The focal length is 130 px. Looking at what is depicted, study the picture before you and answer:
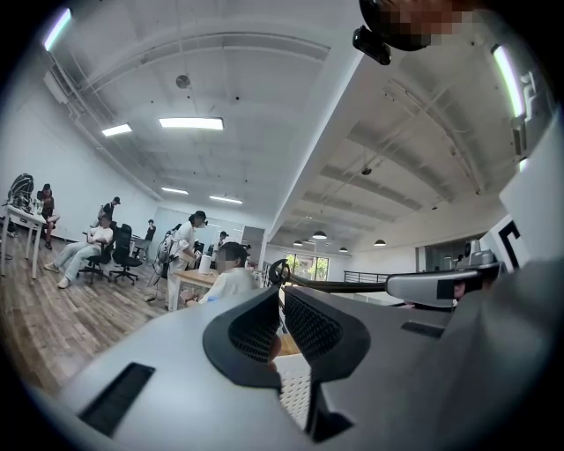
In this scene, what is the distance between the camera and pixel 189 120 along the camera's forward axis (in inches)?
57.84

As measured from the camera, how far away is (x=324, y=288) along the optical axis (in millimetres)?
866

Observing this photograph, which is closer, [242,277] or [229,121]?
[242,277]

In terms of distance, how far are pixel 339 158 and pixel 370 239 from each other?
5028 mm

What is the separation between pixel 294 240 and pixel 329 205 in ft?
7.629

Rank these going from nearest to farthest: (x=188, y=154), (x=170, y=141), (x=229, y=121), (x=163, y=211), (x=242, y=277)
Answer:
(x=242, y=277) < (x=229, y=121) < (x=170, y=141) < (x=188, y=154) < (x=163, y=211)

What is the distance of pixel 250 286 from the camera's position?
811 mm

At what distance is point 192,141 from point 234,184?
217.9 centimetres

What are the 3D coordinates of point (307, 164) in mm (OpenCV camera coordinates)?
(292, -611, 1333)

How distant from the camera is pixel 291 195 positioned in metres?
2.061

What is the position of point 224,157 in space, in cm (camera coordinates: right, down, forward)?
(-160.8, -185.6, 344.2)

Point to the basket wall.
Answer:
(294, 391)

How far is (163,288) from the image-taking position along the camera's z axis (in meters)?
2.184

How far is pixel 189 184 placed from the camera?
5141 millimetres

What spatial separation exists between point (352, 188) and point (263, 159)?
2.885 metres

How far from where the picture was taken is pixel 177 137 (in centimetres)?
268.7

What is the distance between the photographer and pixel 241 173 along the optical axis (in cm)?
411.2
